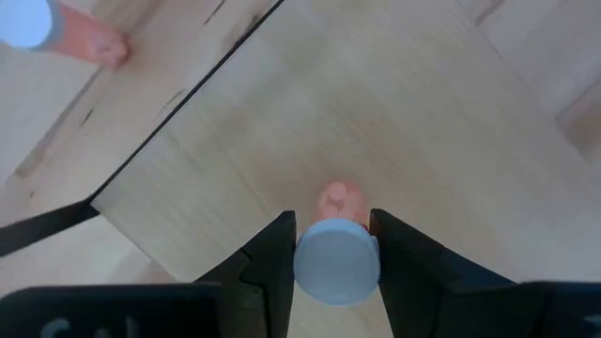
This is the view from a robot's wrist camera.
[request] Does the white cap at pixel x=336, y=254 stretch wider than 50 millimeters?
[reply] no
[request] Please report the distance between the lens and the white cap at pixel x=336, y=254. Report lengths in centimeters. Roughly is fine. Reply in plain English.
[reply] The depth of the white cap at pixel x=336, y=254 is 8 centimeters.
